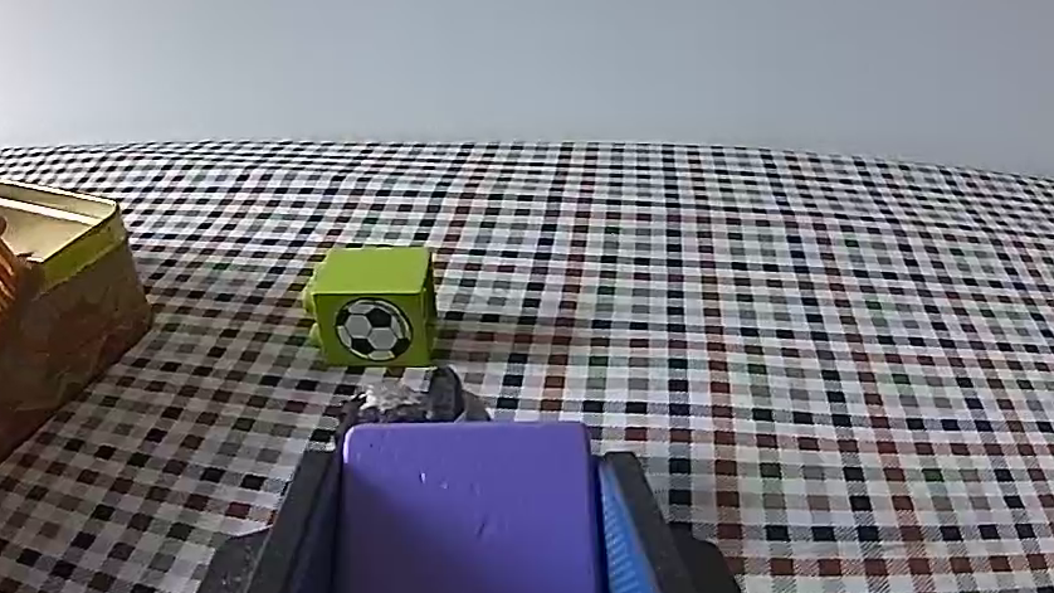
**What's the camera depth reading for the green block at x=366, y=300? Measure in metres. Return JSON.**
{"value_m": 0.272}

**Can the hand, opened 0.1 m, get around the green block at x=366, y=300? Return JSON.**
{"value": true}

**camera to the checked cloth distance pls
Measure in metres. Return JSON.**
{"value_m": 0.225}

